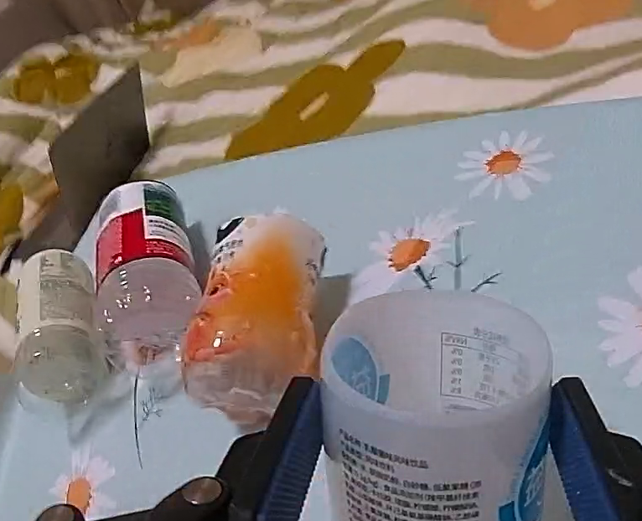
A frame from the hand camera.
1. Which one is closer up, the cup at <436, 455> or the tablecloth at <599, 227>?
cup
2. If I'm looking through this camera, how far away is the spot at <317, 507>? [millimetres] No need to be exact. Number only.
201
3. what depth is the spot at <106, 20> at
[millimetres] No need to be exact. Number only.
1531
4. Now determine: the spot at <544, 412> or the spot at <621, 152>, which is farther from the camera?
spot at <621, 152>
